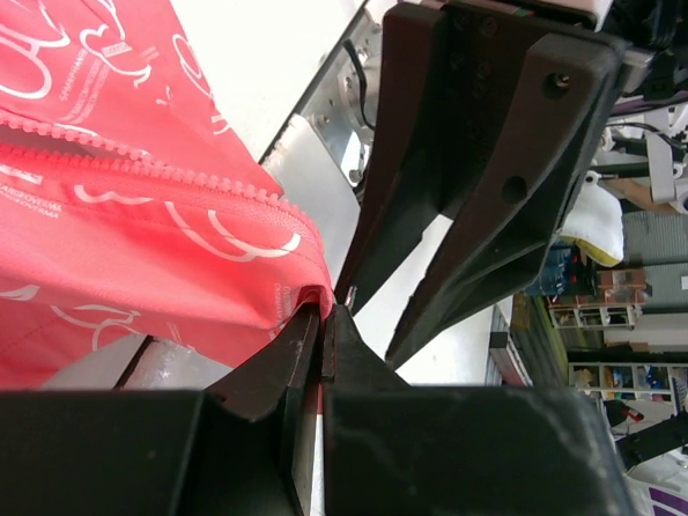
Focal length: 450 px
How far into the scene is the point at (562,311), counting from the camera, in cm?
552.7 centimeters
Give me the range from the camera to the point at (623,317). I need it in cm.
528.3 centimeters
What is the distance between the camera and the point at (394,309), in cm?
48.0 centimeters
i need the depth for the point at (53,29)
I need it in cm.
19.0 centimeters
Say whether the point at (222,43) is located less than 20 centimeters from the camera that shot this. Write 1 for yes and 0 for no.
0
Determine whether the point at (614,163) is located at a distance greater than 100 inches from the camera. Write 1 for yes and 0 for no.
0
